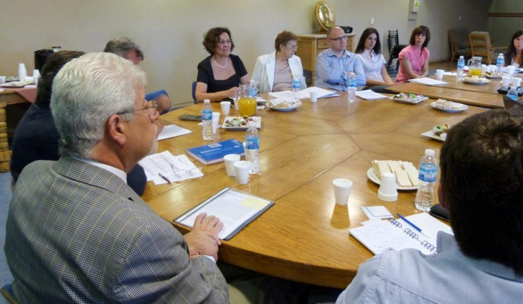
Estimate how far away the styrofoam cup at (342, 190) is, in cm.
133.6
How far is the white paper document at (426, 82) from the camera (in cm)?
370.1
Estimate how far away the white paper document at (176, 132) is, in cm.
218.8
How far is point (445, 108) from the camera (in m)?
2.574
